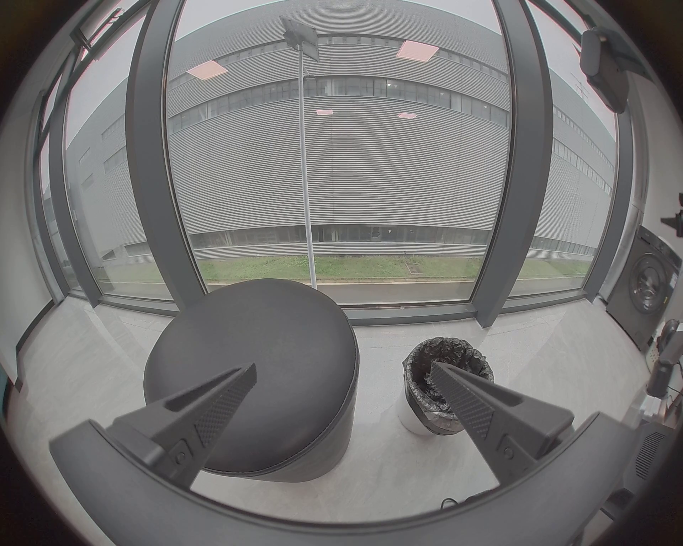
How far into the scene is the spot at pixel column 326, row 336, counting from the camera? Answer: 22.2 centimetres
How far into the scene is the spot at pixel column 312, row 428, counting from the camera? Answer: 13.5 centimetres
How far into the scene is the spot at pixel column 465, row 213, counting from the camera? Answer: 65.4 centimetres
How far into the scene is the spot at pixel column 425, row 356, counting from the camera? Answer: 45.0 centimetres
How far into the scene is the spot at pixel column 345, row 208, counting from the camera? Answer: 65.5 centimetres
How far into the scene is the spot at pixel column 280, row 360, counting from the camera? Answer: 19.0 centimetres
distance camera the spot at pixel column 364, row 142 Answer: 54.0 centimetres
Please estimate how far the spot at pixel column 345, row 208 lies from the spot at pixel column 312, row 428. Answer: 64.4 centimetres
